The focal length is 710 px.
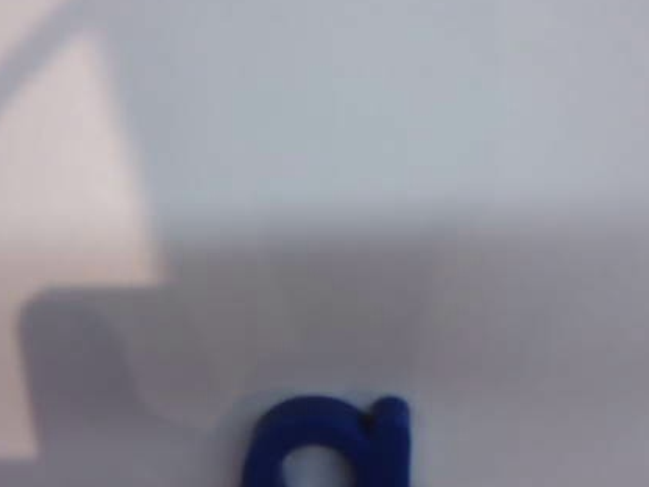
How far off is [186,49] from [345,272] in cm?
3.4

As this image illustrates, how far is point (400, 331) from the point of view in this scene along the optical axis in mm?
97

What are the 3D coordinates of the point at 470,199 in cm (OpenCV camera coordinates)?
(1.9, -0.6, 9.0)

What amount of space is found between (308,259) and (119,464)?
0.041 m

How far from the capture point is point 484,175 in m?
0.089

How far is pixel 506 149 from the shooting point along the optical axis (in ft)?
0.288

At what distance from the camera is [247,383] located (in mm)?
100

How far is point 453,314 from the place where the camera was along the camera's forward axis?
3.76 inches

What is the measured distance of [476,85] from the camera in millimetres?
86

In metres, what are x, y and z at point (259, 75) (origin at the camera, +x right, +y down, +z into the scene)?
(-0.008, -0.020, 0.087)

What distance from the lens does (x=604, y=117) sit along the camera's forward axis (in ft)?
0.282

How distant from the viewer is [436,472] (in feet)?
0.340

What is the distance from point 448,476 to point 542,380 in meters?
0.020

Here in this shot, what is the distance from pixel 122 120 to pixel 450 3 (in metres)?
0.042

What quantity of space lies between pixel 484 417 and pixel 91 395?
5.5cm

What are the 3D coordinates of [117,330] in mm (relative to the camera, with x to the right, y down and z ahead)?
(-28, 12, 98)

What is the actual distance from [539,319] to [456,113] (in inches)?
1.21

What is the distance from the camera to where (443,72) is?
8.5cm
